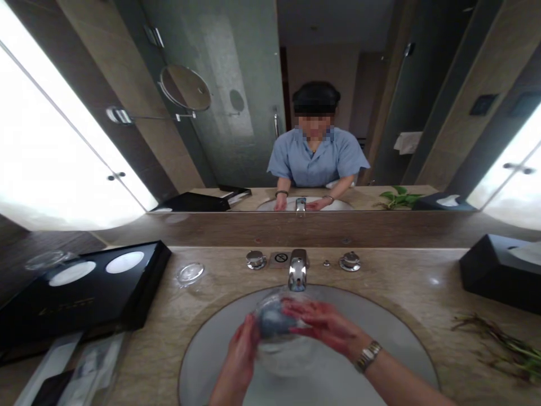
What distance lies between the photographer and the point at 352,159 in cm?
82.6

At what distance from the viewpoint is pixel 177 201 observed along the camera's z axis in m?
0.939

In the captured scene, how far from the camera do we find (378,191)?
3.056 feet

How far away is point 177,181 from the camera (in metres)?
1.073

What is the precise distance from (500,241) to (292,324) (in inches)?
21.07

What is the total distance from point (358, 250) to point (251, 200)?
0.628 m

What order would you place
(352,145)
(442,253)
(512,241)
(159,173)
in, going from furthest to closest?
(159,173)
(352,145)
(442,253)
(512,241)

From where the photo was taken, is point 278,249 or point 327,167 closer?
point 278,249

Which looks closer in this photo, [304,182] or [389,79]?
[304,182]

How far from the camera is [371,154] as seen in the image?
2.020 meters

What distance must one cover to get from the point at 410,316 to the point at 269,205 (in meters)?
0.744

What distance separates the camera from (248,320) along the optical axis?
0.395m

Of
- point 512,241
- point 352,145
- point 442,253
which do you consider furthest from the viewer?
point 352,145

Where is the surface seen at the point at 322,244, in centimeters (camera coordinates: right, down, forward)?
(17.3, 18.4, 57.0)

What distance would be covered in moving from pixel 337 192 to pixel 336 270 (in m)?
0.486

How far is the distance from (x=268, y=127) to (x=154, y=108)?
73.4cm

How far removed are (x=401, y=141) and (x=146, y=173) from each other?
2.224 meters

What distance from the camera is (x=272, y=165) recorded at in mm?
1016

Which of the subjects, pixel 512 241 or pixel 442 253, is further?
pixel 442 253

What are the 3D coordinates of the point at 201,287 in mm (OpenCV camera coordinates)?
(-184, 306, 518)

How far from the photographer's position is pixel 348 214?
47.3 centimetres

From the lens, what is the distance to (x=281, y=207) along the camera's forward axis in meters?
0.872

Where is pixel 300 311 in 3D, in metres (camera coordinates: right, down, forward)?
(0.064, 0.302, 0.369)
